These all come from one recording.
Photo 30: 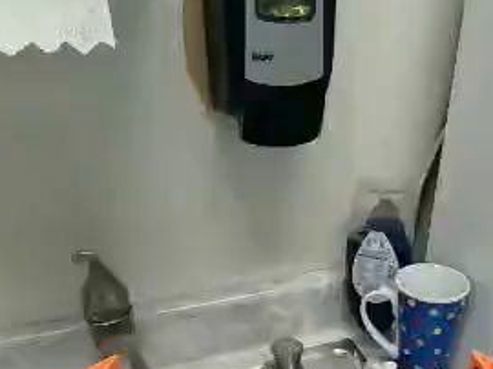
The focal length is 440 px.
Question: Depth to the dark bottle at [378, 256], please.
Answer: 540 mm

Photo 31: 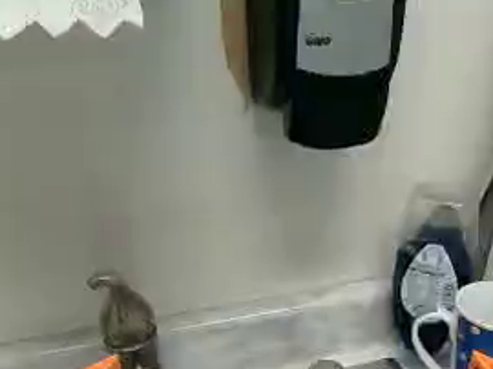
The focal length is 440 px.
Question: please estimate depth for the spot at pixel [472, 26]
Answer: 451 mm

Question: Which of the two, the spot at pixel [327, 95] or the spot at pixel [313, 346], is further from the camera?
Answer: the spot at pixel [313, 346]

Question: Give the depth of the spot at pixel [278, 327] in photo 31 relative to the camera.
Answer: 524 mm

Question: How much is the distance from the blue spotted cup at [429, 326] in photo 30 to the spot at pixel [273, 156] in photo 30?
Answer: 278 mm

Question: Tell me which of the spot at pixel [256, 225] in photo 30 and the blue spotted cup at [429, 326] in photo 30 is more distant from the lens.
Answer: the spot at pixel [256, 225] in photo 30

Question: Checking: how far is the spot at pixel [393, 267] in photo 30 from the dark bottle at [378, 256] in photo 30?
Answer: 24 mm

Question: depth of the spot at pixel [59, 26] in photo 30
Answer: 290 mm

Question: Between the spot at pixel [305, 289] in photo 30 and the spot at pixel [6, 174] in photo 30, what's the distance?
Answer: 386 mm

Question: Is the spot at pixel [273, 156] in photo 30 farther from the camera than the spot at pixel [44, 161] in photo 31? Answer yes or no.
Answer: yes

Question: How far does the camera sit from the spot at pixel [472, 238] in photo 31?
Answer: 468 mm

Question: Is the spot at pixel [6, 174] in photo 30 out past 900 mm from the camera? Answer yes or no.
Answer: no

